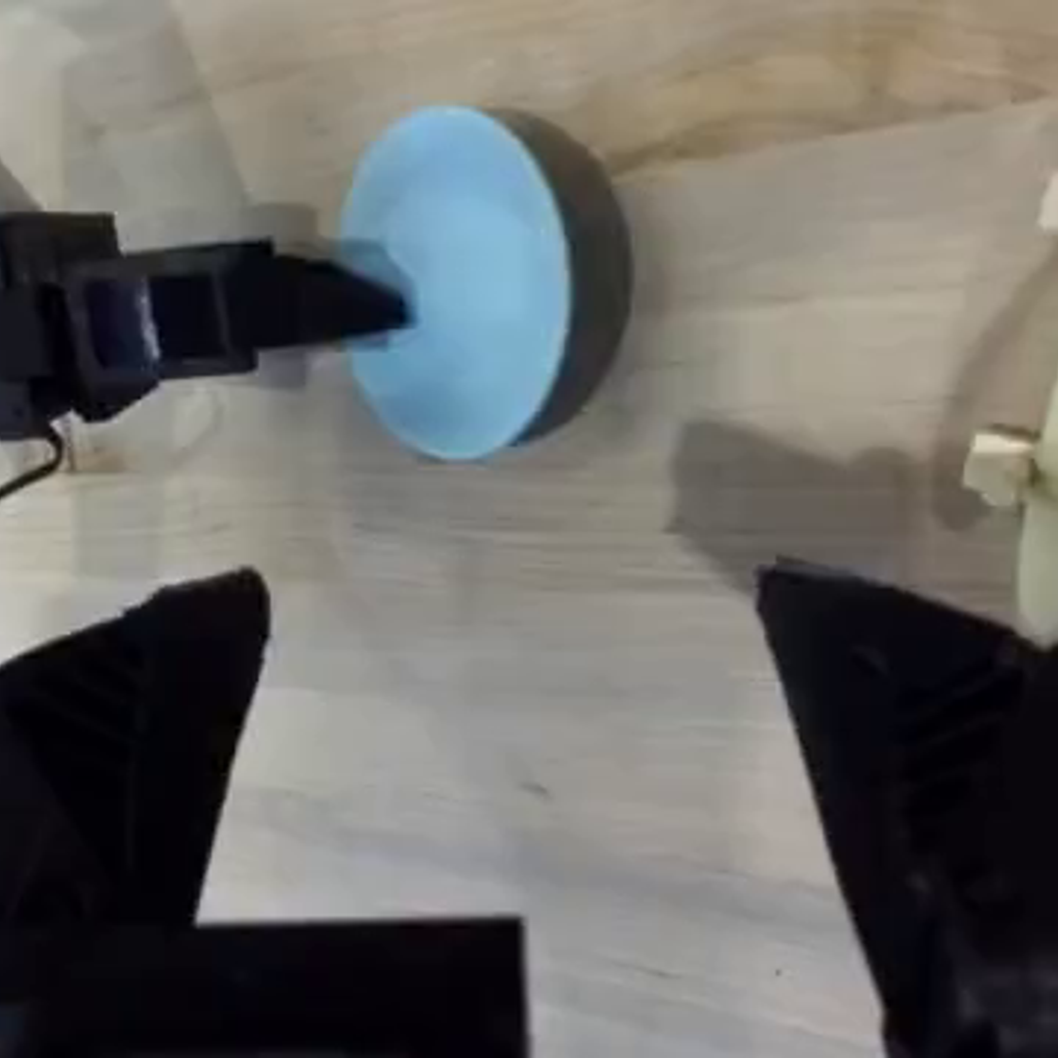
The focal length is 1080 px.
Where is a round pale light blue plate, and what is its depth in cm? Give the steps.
Position in the image: (451, 210)
Edge pixels: (456, 110), (456, 459)
Apparent size = 459 - 110 = 349 px
Actual size: about 11.3 cm
Distance from the camera = focal length * actual size / apparent size = 1080 * 11.3 / 349 = 35.0 cm
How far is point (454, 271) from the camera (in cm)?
35.6
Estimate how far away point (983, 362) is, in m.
0.296
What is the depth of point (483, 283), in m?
0.349
